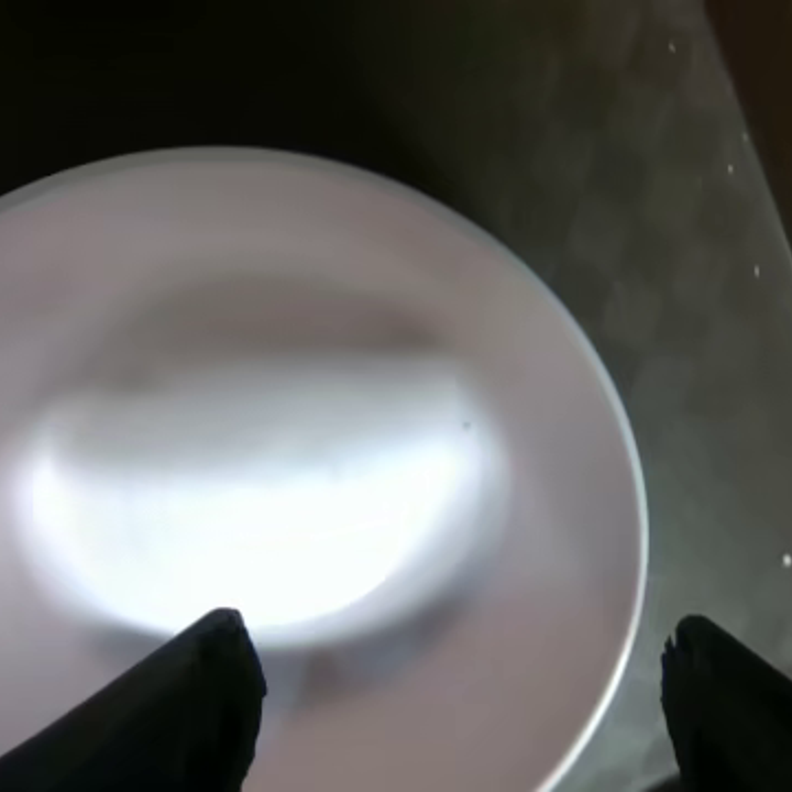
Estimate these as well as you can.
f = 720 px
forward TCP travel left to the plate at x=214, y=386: 1.9 in
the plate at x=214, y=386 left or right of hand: left
